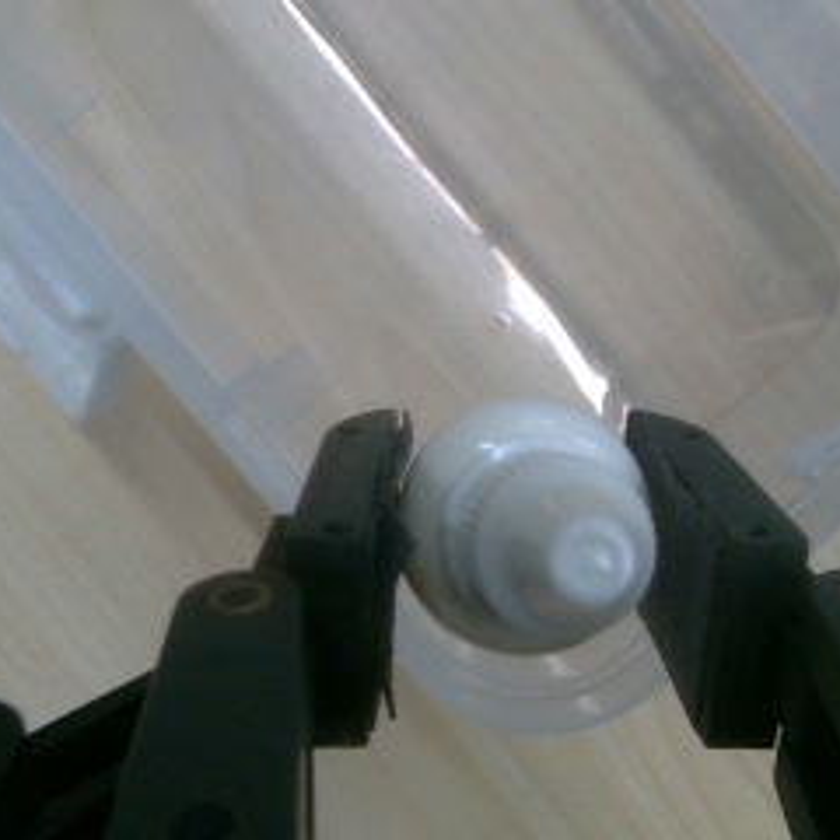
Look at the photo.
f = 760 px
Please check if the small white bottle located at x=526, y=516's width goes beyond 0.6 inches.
Yes
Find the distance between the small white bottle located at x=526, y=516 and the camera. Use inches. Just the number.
3.0
